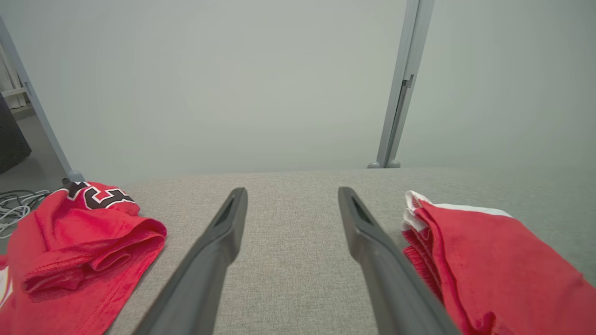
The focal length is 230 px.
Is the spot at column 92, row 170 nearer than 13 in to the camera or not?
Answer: no
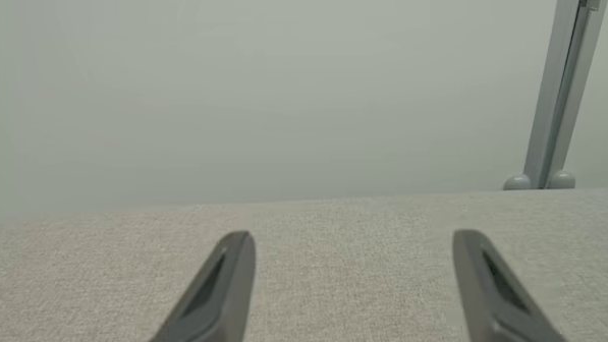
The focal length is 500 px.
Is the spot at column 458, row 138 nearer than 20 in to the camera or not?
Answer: no
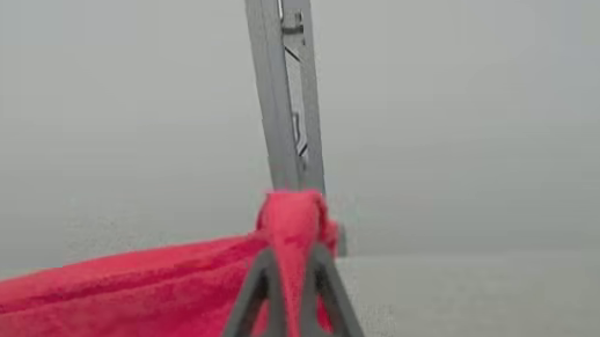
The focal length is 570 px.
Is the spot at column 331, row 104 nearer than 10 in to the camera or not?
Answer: no
